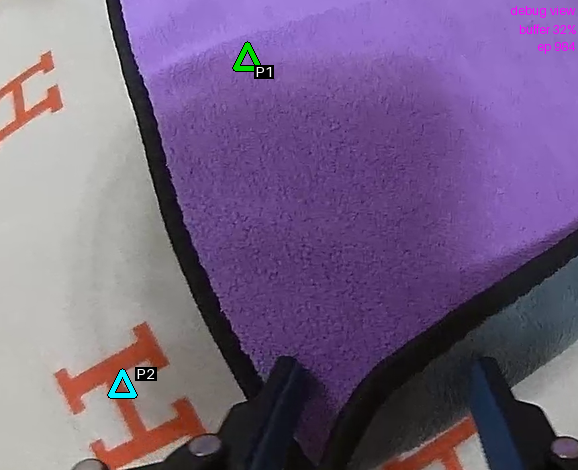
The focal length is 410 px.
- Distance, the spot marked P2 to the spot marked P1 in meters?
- I get 0.131 metres.
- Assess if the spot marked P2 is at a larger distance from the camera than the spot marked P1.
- No.
